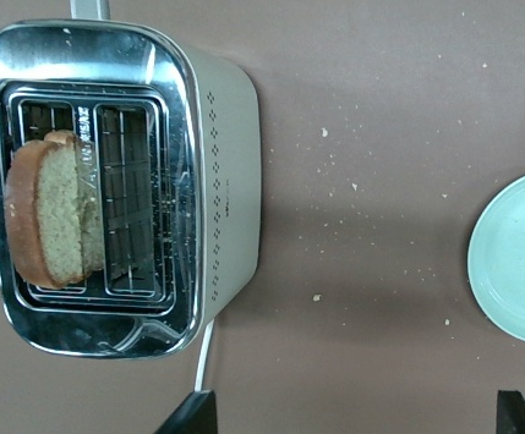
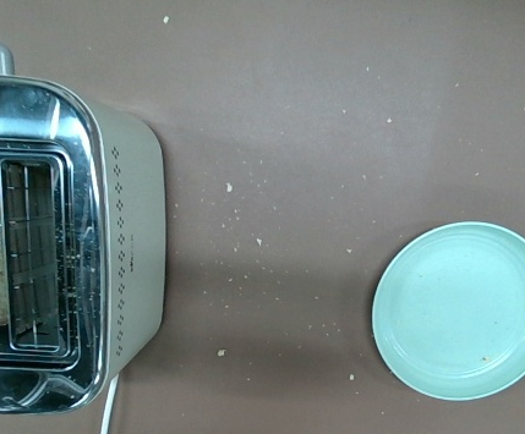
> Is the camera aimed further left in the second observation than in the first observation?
no
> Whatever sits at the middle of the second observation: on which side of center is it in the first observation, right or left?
right
